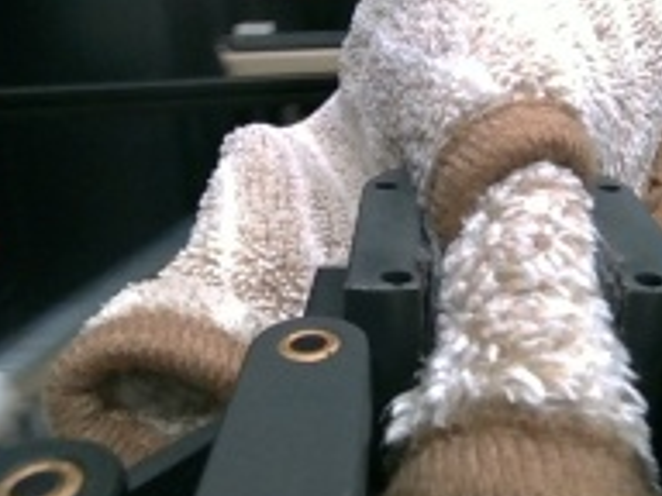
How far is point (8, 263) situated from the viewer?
1.779m

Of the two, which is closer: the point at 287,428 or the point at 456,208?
the point at 287,428

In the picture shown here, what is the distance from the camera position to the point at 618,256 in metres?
0.084

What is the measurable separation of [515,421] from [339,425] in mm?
17

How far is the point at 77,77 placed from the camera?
1.508 metres

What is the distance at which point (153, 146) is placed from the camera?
58.19 inches

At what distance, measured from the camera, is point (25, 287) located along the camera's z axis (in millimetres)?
1770

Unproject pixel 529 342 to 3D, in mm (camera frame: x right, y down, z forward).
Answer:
(20, 9, 74)

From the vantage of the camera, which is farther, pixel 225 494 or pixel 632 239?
pixel 632 239

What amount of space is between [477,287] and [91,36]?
1.507 m

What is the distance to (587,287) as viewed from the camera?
0.079m

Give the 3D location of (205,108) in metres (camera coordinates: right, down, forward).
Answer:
(-0.164, -0.187, 1.012)

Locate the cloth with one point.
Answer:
(532,36)

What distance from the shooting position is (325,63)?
124.3cm

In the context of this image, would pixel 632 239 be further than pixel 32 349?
No

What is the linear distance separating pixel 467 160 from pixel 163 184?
4.744ft

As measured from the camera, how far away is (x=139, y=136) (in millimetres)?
1484

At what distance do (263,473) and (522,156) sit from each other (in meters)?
0.052
